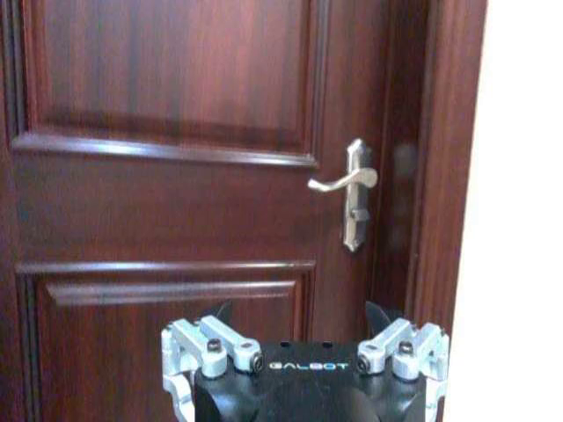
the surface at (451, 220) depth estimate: 41.9 centimeters.
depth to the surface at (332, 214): 48.5 centimeters.
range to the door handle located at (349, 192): 47.7 centimeters.
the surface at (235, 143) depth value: 44.0 centimeters.
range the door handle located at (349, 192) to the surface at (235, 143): 19.4 centimeters.
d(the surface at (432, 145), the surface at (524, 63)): 18.0 centimeters.
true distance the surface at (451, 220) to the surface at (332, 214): 17.6 centimeters.
